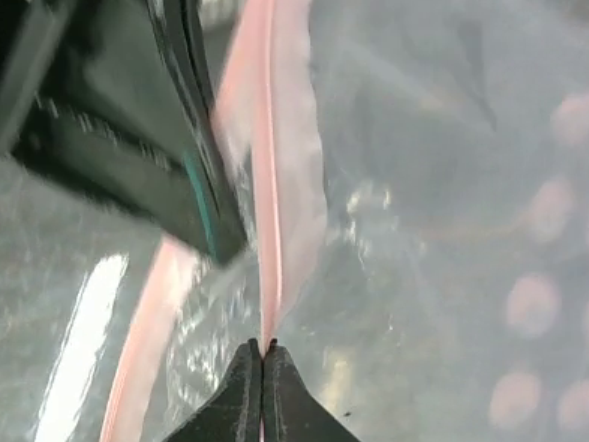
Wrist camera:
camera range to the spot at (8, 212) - 45.9 cm
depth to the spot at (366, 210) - 45.6 cm
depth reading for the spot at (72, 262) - 45.2 cm
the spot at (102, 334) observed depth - 44.4 cm
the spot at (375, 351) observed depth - 43.9 cm
